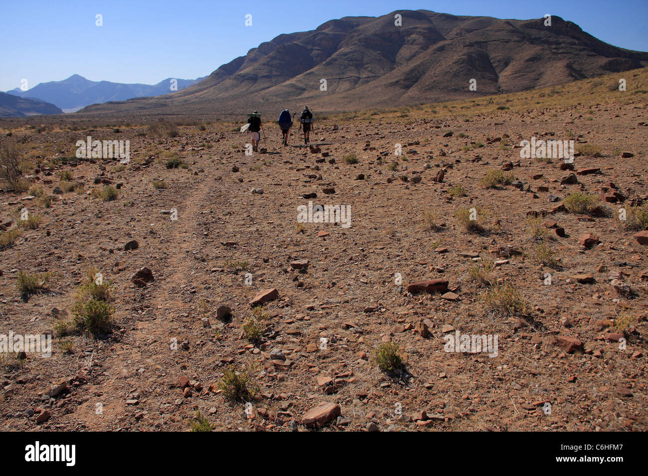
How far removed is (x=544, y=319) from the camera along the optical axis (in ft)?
14.0

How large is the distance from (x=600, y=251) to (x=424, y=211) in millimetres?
3288

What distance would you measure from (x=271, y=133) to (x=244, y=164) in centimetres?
1056

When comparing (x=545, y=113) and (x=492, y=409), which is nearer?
(x=492, y=409)

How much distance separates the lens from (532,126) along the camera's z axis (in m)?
17.5

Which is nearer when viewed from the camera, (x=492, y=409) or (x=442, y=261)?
(x=492, y=409)

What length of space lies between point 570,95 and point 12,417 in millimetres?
37157

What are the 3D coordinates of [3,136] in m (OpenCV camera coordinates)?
(-19.79, -6.26, 23.30)

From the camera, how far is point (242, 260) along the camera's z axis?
6.77 m

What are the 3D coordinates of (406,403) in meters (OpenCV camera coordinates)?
(0.75, 1.50, 3.42)

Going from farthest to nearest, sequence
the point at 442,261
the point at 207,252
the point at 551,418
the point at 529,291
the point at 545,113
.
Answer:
the point at 545,113
the point at 207,252
the point at 442,261
the point at 529,291
the point at 551,418

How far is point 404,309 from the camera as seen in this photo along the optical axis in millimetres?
4926

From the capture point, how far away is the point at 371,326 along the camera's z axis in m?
4.66

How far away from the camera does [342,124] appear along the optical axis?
28.8m

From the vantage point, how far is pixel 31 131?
117ft

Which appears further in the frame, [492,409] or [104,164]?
[104,164]

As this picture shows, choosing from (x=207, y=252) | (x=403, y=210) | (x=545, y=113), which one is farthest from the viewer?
(x=545, y=113)

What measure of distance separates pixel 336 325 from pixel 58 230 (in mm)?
7457

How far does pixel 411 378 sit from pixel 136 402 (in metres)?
2.69

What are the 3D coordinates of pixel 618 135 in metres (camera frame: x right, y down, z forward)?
(9.89, -3.46, 12.69)

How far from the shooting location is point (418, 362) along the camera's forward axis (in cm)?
398

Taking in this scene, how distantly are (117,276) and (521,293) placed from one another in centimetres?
615

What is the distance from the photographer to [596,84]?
32000 mm
